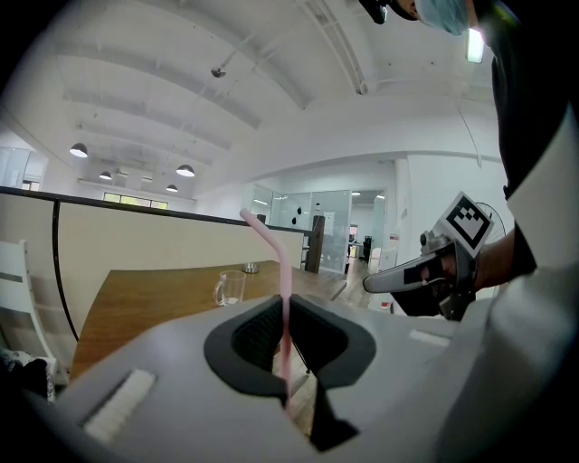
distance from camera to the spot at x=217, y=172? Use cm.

427.4 cm

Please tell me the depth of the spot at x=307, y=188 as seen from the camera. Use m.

4.434 m

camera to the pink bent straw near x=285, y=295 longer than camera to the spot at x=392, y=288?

nope

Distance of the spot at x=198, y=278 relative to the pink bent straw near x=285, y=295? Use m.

0.612 m

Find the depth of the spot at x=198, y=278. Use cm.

53.3 cm

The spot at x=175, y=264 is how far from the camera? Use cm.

55.3 cm

